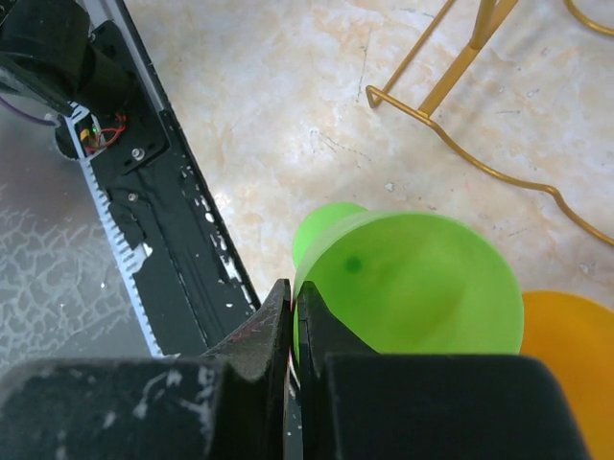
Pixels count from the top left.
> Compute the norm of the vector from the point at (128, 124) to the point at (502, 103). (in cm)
39.8 centimeters
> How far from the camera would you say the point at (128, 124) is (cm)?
43.8 centimeters
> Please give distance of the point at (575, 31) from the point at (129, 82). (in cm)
45.3 centimeters
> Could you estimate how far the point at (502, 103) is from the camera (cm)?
33.0 centimeters
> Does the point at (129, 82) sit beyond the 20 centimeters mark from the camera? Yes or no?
yes
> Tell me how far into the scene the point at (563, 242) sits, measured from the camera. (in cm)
30.4 centimeters
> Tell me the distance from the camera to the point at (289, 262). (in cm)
36.9 centimeters
